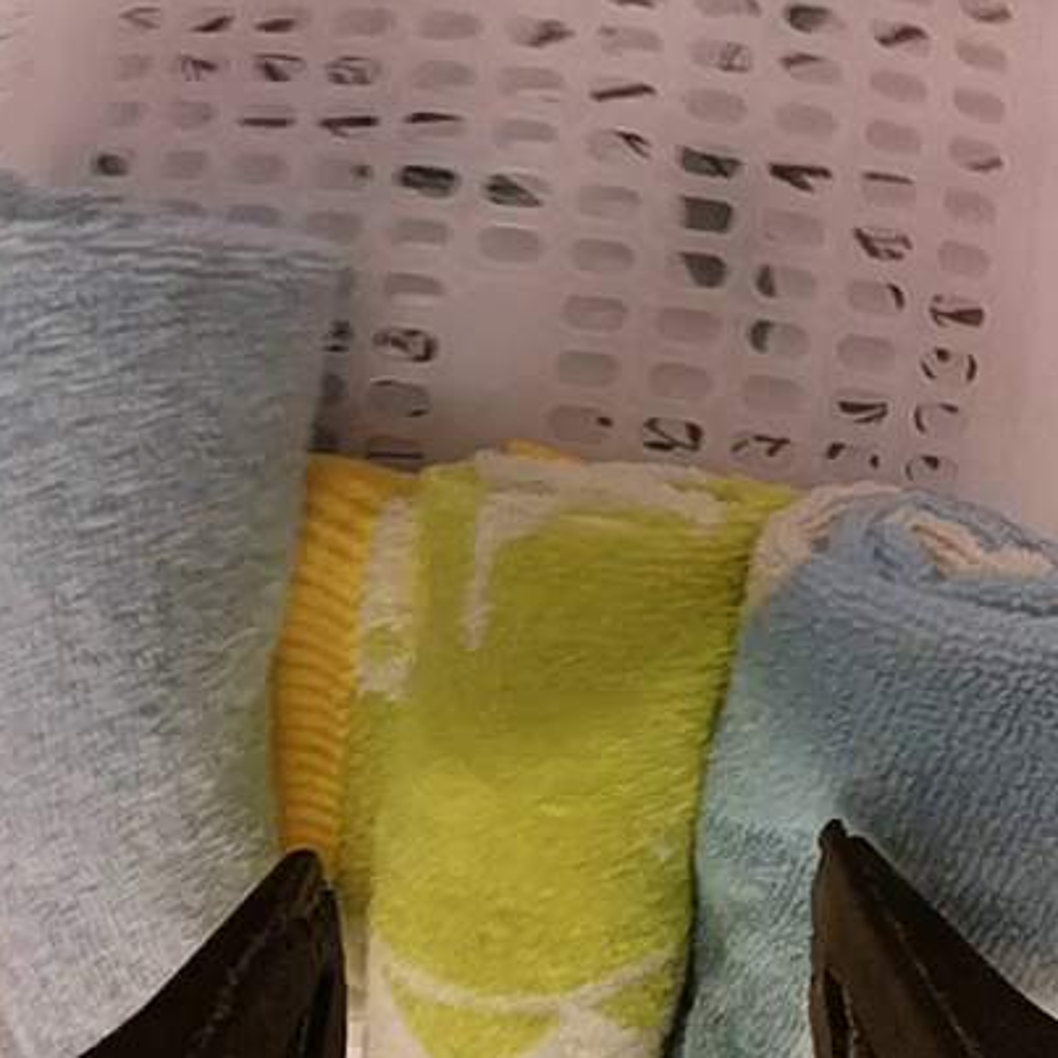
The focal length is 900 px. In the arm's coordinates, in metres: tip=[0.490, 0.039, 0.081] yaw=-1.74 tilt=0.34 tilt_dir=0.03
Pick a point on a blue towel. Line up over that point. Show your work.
Blue towel: pixel (90, 374)
Going straight down, the gripper lands at: (582, 827)
Gap right in the image ≈ -0.055 m
Gap up in the image ≈ 0.061 m
Image right, in the arm's axes = (cos(yaw), sin(yaw)) = (cos(-1.74), sin(-1.74)) = (-0.168, -0.986)
Image up, in the arm's axes = (-sin(yaw), cos(yaw)) = (0.986, -0.168)
Move = gap right · image right + gap up · image up = -0.055 · (-0.168, -0.986) + 0.061 · (0.986, -0.168) = (0.069, 0.044) m
Goal = tip + move = (0.490, 0.039) + (0.069, 0.044) = (0.559, 0.083) m
Length of the move = √(0.069² + 0.044²) = 0.082 m
Lined up before moving (within 0.02 m)? 0.082 ≥ 0.02, so no
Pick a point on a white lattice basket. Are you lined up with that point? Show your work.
White lattice basket: pixel (783, 143)
Going straight down, the gripper lands at: (582, 827)
Gap right in the image ≈ 0.034 m
Gap up in the image ≈ 0.095 m
Image right, in the arm's axes = (cos(yaw), sin(yaw)) = (cos(-1.74), sin(-1.74)) = (-0.168, -0.986)
Image up, in the arm's axes = (-sin(yaw), cos(yaw)) = (0.986, -0.168)
Move = gap right · image right + gap up · image up = 0.034 · (-0.168, -0.986) + 0.095 · (0.986, -0.168) = (0.088, -0.049) m
Goal = tip + move = (0.490, 0.039) + (0.088, -0.049) = (0.578, -0.010) m
Length of the move = √(0.088² + (-0.049)²) = 0.101 m
Lined up (within 0.02 m)? 0.101 ≥ 0.02, so no
